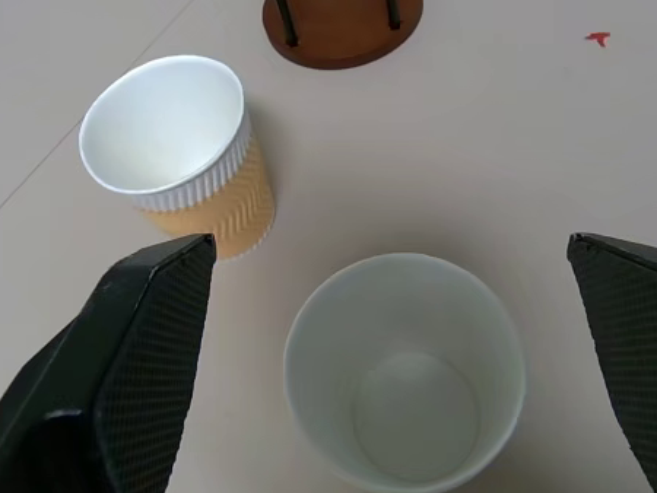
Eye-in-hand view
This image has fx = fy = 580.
quick q: the spot at pixel (340, 25) under 7 in from the cam? Yes or no?
Answer:
no
Give me the depth of the spot at pixel (530, 72).
Answer:
Measured from the camera, the spot at pixel (530, 72) is 12.3 in away.
How far does the camera sit from the spot at pixel (114, 66)?
Answer:
Measured from the camera, the spot at pixel (114, 66) is 15.1 in away.
Let me check the distance from the spot at pixel (530, 72) to the spot at pixel (114, 66).
Answer:
Between the spot at pixel (530, 72) and the spot at pixel (114, 66), the distance is 10.6 in.
The spot at pixel (473, 187) — depth?
Answer:
The distance from the camera to the spot at pixel (473, 187) is 11.4 in.
Depth of the spot at pixel (625, 148) from the viewer?
Answer:
The spot at pixel (625, 148) appears at a camera distance of 11.1 in.
In this picture, how far from the camera is the spot at pixel (121, 320)?
Answer:
The range from the camera to the spot at pixel (121, 320) is 2.7 in.
how far away is the spot at pixel (463, 423) from the camera in this shot
Answer:
The distance between the lens and the spot at pixel (463, 423) is 9.3 in.
